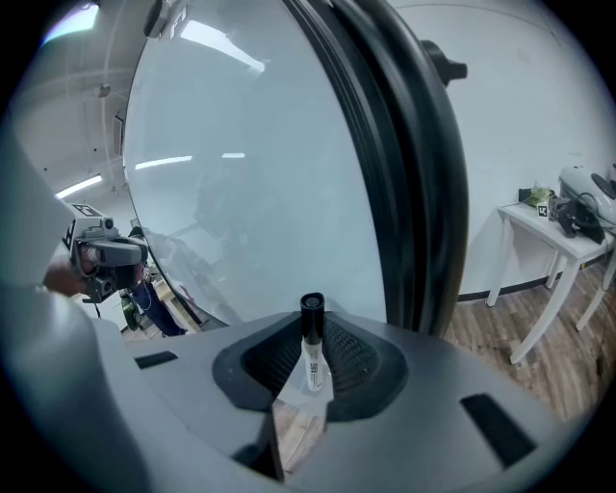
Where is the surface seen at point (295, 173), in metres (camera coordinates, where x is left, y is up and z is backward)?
(0.008, 0.039, -0.077)

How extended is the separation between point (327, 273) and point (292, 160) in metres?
0.075

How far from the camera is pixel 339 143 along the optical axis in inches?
2.40

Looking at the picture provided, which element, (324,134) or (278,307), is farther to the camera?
(278,307)

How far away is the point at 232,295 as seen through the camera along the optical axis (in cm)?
19.3

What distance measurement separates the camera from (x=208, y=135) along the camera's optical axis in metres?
0.090

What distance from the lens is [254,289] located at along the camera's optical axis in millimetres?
153

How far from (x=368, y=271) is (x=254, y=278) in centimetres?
11.3

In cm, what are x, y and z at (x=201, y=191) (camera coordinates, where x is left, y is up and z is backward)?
(11.2, 5.3, -12.4)

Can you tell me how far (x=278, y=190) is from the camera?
8.7 cm

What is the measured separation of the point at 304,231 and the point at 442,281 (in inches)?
3.24

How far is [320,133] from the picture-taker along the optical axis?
62mm

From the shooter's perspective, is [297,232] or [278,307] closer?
[297,232]

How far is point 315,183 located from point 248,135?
2.25 inches

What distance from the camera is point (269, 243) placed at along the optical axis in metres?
0.111

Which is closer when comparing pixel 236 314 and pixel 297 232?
pixel 297 232

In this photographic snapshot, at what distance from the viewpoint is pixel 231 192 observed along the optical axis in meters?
0.105

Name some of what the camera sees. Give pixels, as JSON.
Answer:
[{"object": "marker", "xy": [310, 351]}]
